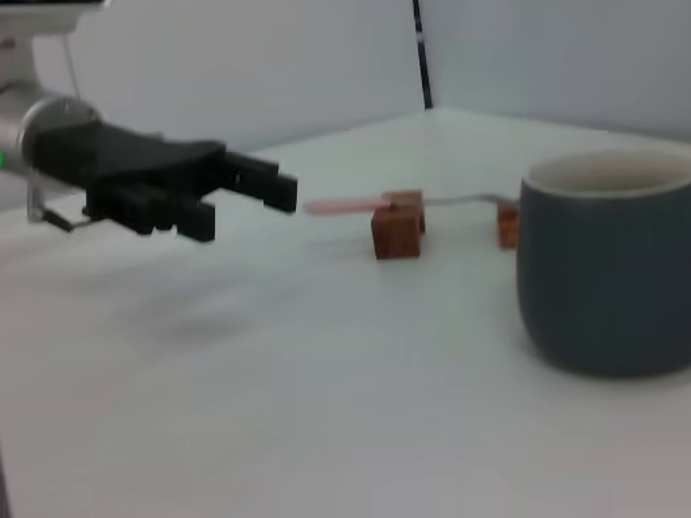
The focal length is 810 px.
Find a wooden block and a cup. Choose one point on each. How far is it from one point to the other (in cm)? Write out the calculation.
Wooden block: at (395, 228), depth ~ 52.5 cm
Cup: at (625, 283), depth ~ 34.0 cm
Difference across the image ~ 8.8 cm
Depth difference = 52.5 - 34.0 = 18.5 cm
Straight-line distance = sqrt(difference across the image**2 + depth difference**2) = sqrt(8.8**2 + 18.5**2) = 20.5 cm
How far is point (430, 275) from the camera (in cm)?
50.1
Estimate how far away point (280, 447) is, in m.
0.342
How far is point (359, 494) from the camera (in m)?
0.304
